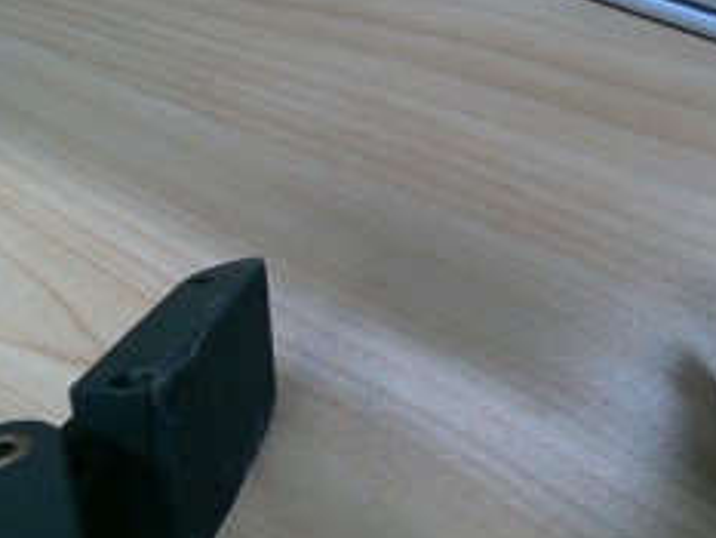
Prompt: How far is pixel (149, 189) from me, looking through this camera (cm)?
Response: It's about 13.0cm away.

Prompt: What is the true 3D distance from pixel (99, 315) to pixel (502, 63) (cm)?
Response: It's about 9.0cm.

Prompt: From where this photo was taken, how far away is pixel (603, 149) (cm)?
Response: 12.3cm.

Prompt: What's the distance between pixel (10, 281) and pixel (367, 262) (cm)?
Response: About 6.2cm apart.

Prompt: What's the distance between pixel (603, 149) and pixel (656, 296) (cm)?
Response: Somewhere around 3.2cm.

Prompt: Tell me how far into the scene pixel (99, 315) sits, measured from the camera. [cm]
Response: It's about 11.9cm away.

